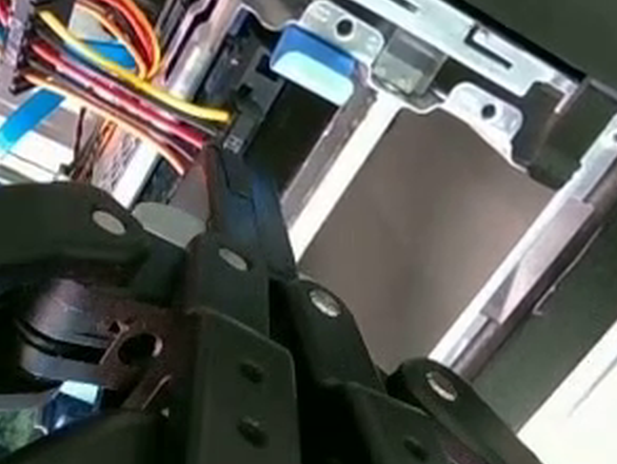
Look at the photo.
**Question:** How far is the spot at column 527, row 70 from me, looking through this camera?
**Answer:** 16.6 cm

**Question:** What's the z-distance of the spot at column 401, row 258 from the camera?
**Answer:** 27.4 cm

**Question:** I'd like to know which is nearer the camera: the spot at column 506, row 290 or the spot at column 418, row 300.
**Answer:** the spot at column 506, row 290

